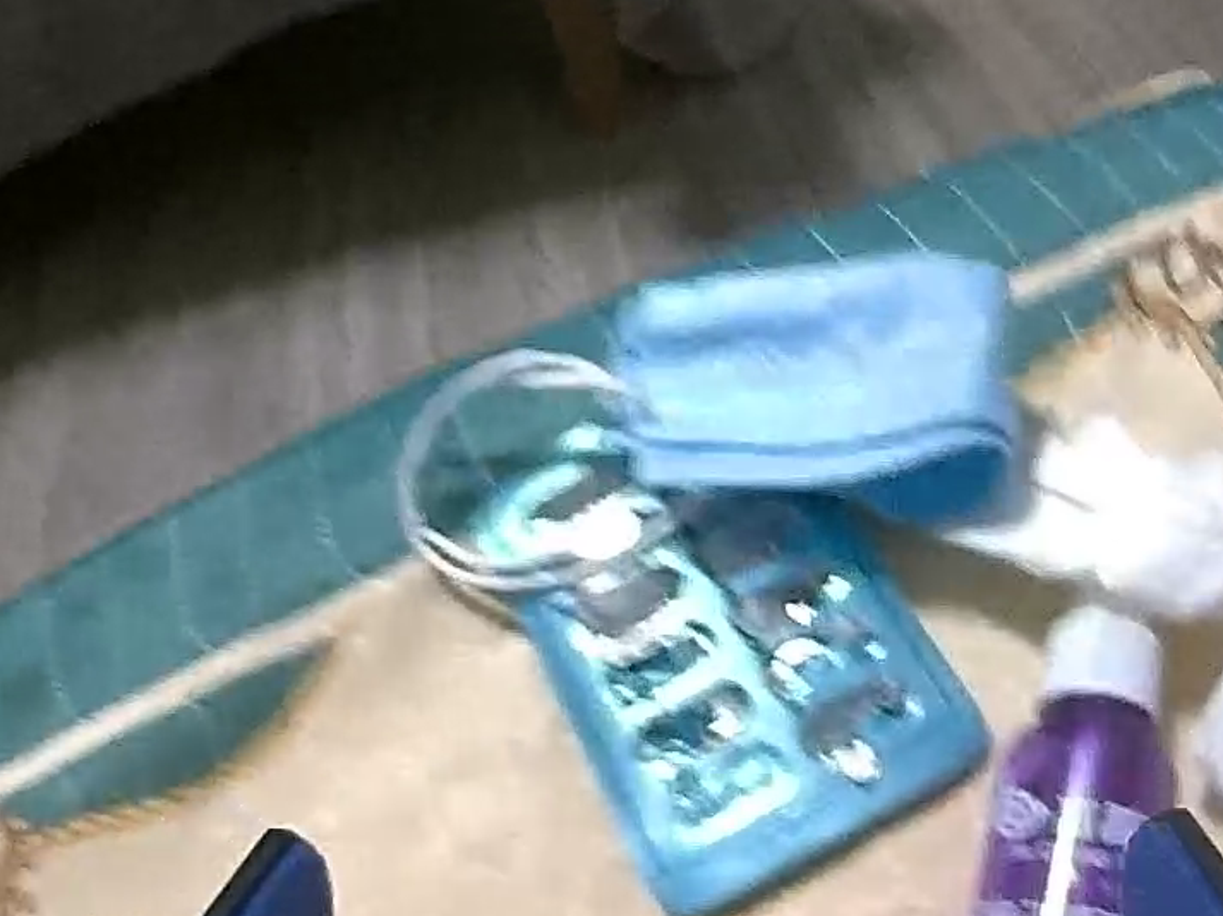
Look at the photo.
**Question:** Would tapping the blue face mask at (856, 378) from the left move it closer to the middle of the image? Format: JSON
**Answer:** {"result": "no"}

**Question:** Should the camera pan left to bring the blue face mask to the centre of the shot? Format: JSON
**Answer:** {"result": "no"}

